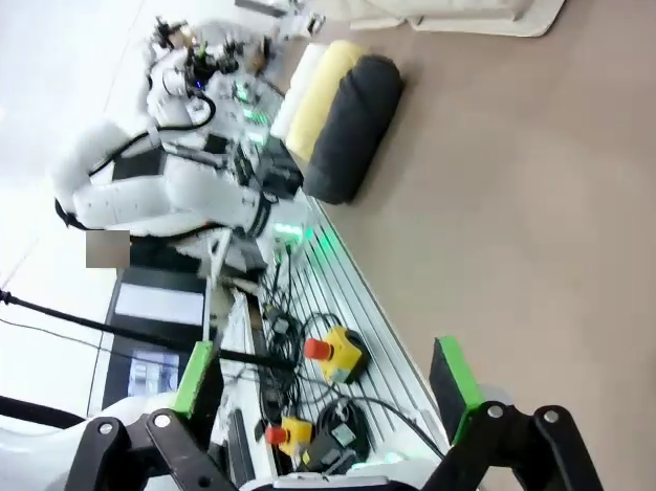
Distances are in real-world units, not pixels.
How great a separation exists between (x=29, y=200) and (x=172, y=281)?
448.8 cm

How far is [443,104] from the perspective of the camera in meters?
0.397

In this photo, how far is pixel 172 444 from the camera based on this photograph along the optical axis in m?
0.078

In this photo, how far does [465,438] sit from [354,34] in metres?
0.834

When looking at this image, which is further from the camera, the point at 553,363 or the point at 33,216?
the point at 33,216

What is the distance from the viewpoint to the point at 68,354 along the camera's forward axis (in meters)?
2.616

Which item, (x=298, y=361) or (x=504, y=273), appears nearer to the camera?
(x=504, y=273)

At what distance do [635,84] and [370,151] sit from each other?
35.0cm

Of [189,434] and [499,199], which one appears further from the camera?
[499,199]

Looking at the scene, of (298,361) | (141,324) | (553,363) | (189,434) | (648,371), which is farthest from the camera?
(141,324)

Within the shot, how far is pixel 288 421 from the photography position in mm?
725

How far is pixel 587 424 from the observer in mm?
171

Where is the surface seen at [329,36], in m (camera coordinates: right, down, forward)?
(0.003, -0.560, 0.914)

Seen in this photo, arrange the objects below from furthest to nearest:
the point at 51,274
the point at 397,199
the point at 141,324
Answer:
the point at 51,274 → the point at 141,324 → the point at 397,199

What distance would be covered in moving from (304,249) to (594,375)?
86.6cm

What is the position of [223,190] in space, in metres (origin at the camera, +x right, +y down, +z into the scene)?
(-0.266, -0.142, 0.941)

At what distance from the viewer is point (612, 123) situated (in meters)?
0.205

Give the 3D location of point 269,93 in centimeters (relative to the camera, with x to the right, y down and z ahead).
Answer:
(-42.3, -110.6, 260.4)

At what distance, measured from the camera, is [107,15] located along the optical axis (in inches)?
156.20

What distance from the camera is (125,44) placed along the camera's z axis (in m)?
4.335

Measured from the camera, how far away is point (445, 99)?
39.4 cm

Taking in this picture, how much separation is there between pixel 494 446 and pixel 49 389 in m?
3.363

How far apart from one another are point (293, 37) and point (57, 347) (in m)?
3.120
